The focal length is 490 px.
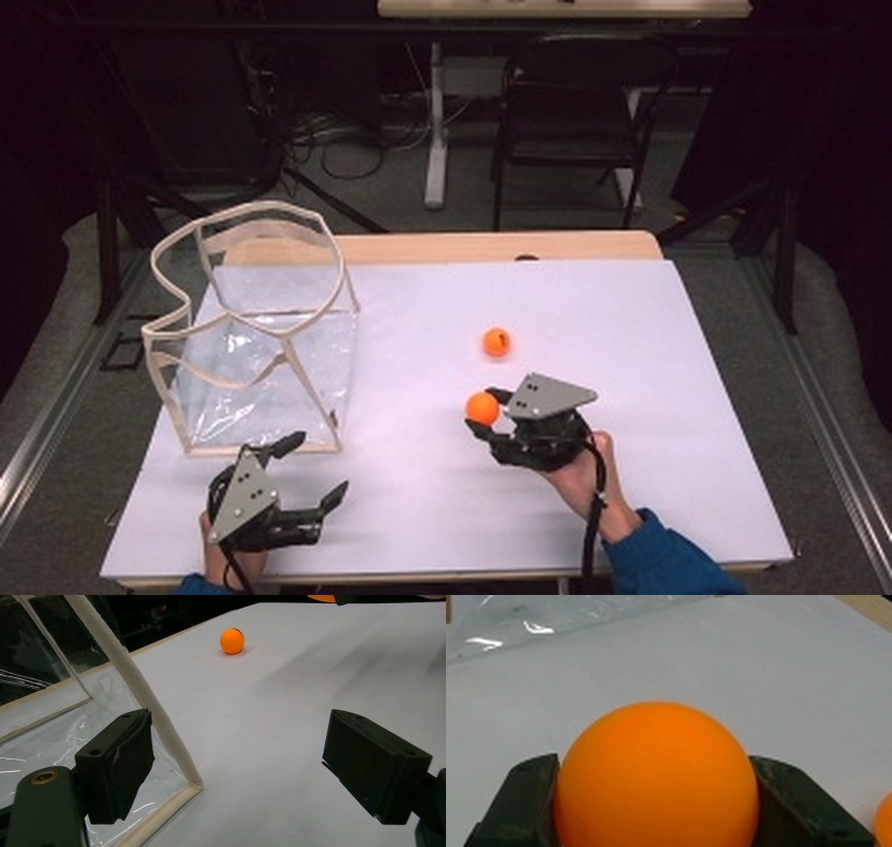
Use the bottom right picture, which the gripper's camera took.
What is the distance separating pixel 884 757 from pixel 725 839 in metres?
0.246

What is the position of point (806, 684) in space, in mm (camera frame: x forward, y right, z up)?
(333, 88, 22)

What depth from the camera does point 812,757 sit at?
0.284 m

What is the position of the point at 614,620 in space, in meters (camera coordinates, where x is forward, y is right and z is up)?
(0.337, -0.038, 0.068)

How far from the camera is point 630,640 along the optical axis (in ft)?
1.064

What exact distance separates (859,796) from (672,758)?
21.9cm

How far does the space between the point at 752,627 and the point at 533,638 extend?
161mm

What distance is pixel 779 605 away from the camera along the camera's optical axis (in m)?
0.404

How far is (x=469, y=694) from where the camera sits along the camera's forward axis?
0.838 feet

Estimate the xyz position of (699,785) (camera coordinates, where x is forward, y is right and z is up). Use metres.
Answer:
(0.078, 0.005, -0.010)

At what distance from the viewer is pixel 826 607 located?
418 millimetres

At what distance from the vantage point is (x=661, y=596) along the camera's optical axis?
0.375m

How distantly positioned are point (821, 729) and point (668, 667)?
100 millimetres

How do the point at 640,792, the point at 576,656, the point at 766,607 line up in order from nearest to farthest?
1. the point at 640,792
2. the point at 576,656
3. the point at 766,607

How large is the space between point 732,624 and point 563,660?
135 mm

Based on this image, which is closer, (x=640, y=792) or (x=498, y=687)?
(x=640, y=792)

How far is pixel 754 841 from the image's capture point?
3.64 inches

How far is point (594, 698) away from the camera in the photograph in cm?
27.6

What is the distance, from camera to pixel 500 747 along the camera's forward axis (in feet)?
0.767

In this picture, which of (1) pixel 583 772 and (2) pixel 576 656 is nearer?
(1) pixel 583 772

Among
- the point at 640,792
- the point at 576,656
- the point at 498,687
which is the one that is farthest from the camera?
the point at 576,656

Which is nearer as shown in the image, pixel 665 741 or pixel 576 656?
pixel 665 741

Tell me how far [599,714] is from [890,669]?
22.3cm
